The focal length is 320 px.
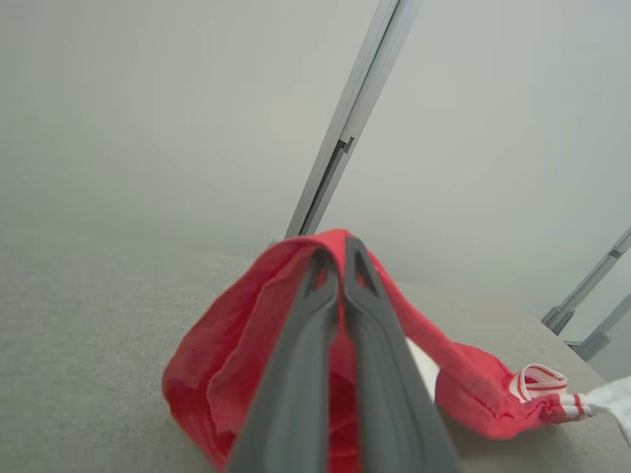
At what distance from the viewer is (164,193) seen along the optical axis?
60.7 cm

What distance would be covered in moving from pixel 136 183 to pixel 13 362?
427mm

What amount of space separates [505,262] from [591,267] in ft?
1.36

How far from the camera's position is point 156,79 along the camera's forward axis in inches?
20.05

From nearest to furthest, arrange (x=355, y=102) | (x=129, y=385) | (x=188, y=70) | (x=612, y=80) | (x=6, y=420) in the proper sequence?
(x=6, y=420) → (x=129, y=385) → (x=188, y=70) → (x=355, y=102) → (x=612, y=80)

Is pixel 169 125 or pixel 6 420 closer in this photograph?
pixel 6 420

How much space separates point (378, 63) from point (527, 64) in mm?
329

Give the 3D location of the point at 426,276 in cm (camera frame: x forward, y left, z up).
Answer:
(87.5, -31.2, -11.2)

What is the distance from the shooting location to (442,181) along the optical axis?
0.72 metres

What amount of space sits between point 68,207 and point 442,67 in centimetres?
72.3

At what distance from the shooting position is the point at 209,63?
0.51 meters

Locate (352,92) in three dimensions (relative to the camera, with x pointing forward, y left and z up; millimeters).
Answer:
(580, -69, 266)

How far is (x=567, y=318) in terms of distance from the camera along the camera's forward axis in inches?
41.88

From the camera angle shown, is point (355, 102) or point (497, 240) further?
point (497, 240)

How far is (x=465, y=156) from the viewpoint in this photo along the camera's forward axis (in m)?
0.69

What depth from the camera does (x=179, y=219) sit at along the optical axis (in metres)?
0.64

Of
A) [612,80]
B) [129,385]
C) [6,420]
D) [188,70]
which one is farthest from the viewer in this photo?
[612,80]

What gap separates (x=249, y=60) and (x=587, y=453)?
0.69 metres

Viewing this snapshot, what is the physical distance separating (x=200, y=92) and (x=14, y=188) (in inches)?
13.41

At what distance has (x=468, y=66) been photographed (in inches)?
23.17

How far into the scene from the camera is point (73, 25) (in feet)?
1.49

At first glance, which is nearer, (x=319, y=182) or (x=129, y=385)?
(x=129, y=385)

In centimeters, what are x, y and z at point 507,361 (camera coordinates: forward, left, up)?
(41.2, -26.0, -17.1)
